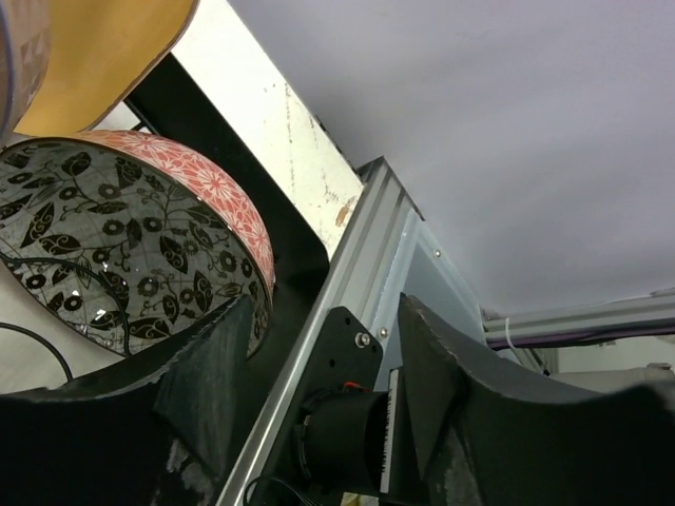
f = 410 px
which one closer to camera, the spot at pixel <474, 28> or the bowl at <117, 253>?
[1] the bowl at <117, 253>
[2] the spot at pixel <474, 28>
1
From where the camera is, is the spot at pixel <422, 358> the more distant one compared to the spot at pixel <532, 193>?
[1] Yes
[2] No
2
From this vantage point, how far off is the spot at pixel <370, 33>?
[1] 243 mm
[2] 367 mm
2
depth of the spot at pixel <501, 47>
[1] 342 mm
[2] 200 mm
1
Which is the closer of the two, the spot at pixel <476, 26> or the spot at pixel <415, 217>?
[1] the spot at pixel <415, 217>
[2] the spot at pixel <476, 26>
2
